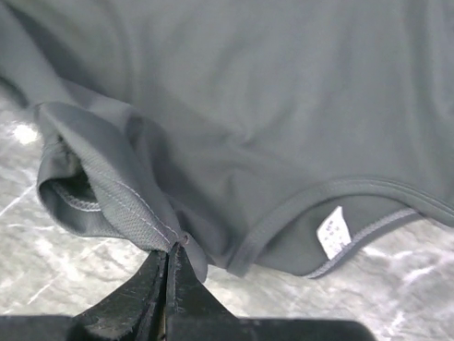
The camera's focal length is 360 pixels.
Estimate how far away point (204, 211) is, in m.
0.26
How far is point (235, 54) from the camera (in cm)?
25.3
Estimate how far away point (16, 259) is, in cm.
31.7
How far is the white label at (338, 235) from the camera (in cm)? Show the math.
Actual size ~ 2.3 cm
Edges: (323, 221), (347, 244)
Size in pixels = sqrt((347 - 323)**2 + (244 - 221)**2) = 33 px
Distance from the camera = focal length * actual size / size in pixels = 360 * 2.3 / 33 = 25.1 cm
